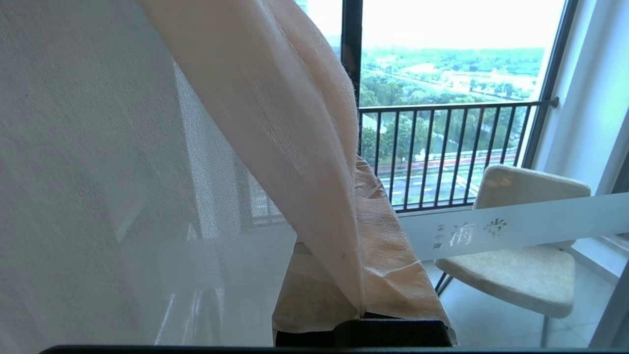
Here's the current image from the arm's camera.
The camera is separated from the spot at (x=506, y=326) by 5 feet.
Measured from the camera, the spot at (x=490, y=316) is 5 feet away.
The spot at (x=470, y=323) lies at roughly 5 feet from the camera.
